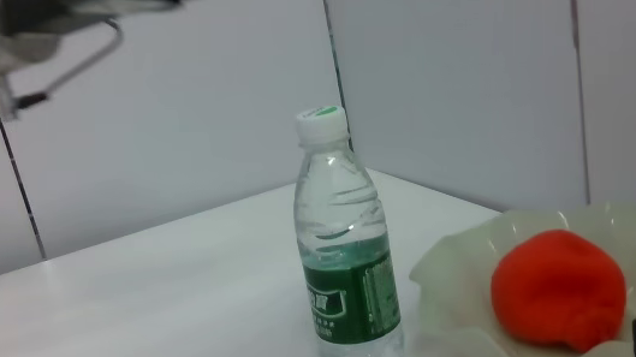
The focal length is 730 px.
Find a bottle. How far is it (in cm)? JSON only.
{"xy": [340, 222], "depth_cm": 45.2}
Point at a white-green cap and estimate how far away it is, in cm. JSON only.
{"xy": [321, 124], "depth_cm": 44.4}
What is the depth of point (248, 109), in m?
0.899
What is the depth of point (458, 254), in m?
0.526
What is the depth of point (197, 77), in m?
0.862
